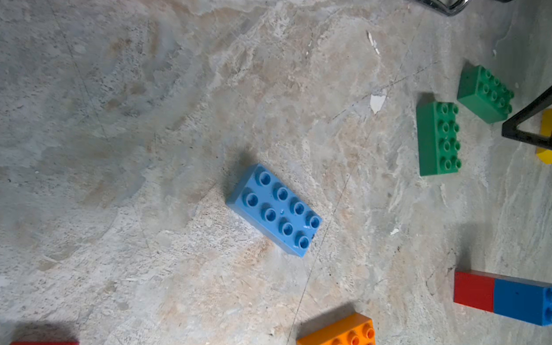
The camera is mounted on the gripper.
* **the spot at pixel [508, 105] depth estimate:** 0.355 m
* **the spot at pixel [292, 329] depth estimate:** 0.221 m
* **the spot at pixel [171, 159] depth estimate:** 0.191 m
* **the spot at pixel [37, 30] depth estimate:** 0.165 m
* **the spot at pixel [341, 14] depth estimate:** 0.269 m
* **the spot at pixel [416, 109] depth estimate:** 0.307 m
